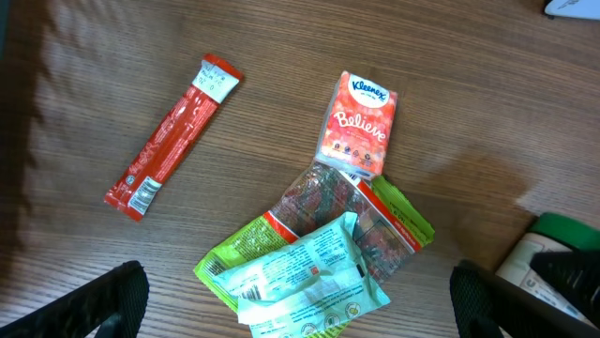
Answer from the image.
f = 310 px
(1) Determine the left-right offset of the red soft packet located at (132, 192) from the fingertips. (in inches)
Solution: left by 5.5
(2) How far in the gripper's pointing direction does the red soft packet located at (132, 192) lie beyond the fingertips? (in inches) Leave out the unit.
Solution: 5.8
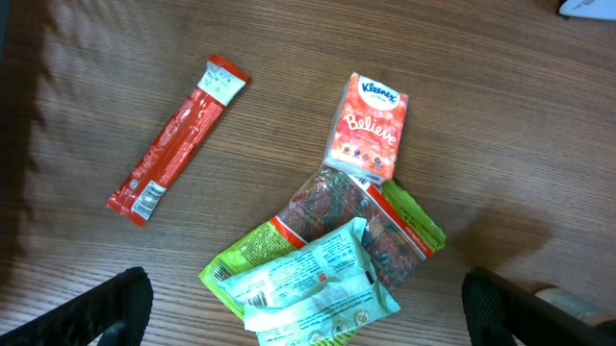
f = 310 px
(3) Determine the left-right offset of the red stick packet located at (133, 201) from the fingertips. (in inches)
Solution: left by 5.6
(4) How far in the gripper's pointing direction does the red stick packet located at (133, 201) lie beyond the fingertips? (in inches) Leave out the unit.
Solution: 5.7
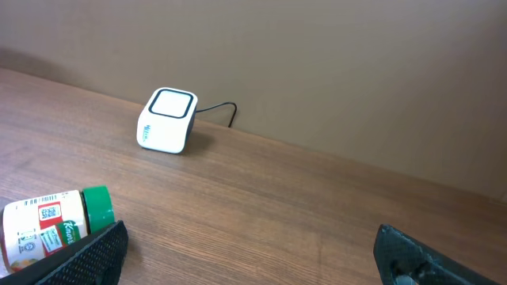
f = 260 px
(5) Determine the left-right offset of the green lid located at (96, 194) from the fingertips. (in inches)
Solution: left by 6.1
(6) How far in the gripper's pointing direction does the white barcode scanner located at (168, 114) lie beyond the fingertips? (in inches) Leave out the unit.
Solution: 14.8
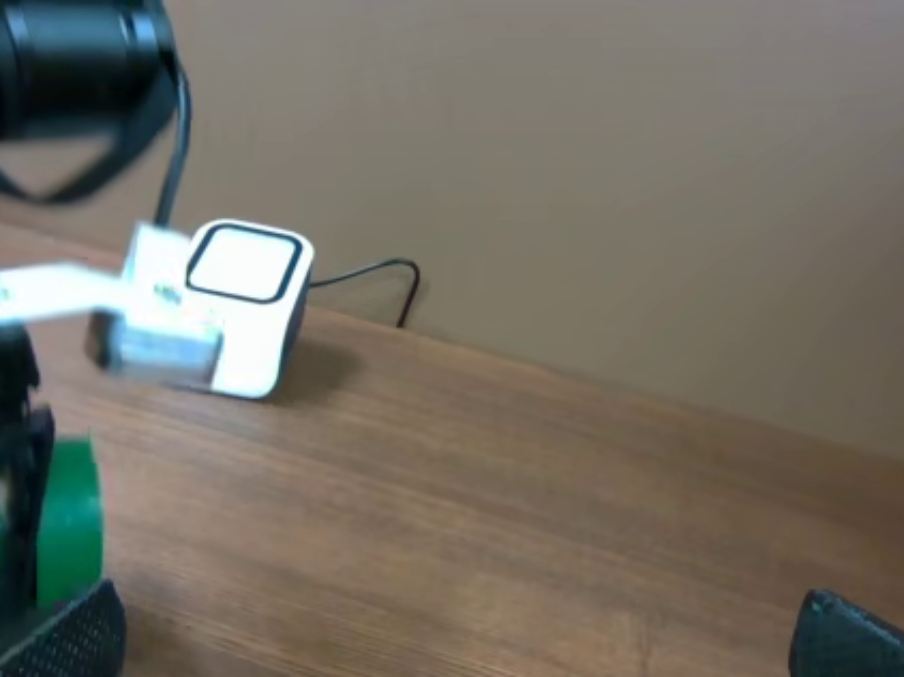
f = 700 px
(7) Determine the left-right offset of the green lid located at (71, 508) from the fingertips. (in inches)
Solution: left by 5.5
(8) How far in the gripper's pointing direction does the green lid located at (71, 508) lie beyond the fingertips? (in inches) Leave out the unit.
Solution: 5.2
